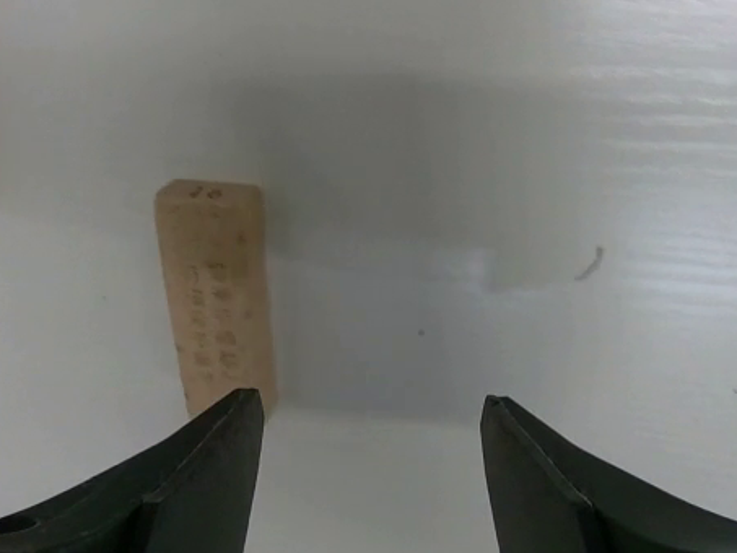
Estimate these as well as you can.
Which is closer to the camera if you compare the spot at pixel 301,361 and the spot at pixel 353,20?
spot at pixel 353,20
between the spot at pixel 433,513 and the spot at pixel 420,205 which is further from camera
spot at pixel 433,513
Depth to the spot at pixel 347,500, please. Use cm. Just the number.
22.1
So how far away from us is the spot at pixel 282,64 in this picture in cm? Just the number.
15.6
What's the distance between the spot at pixel 523,282 and the spot at pixel 433,513 in cm? Just the number.
9.4
If I drew a straight line from the spot at pixel 347,500 to the spot at pixel 282,64, how long would it be in cm? Just the number.
14.5
